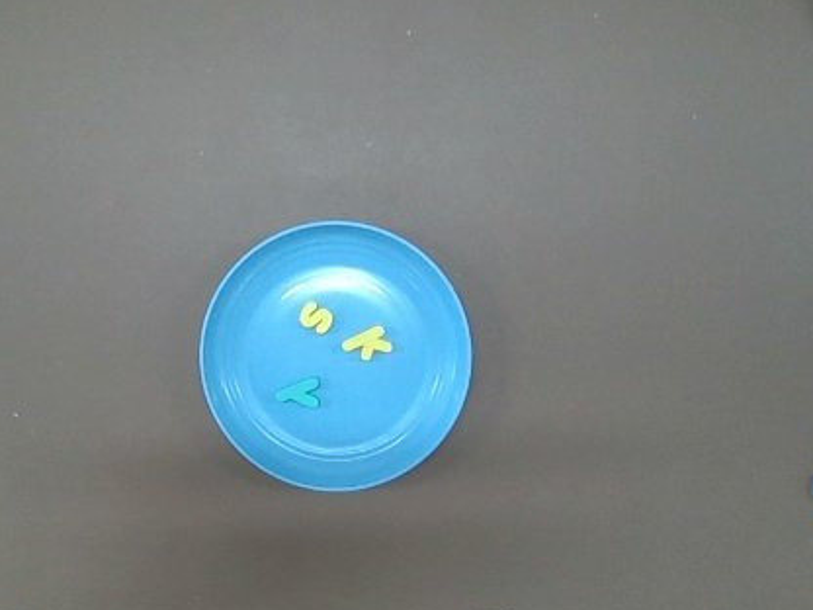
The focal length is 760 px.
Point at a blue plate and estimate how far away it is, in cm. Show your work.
Position in the image: (333, 333)
Opposite edges: (240, 261), (431, 452)
Span in pixels = √((431 - 240)² + (452 - 261)²) = 270 px
True span ≈ 19.7 cm
Distance = focal length × true span / span in pixels = 760 × 19.7 / 270 = 55.5 cm
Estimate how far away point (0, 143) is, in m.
0.576
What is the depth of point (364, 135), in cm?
56.2
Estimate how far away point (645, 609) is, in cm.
58.1
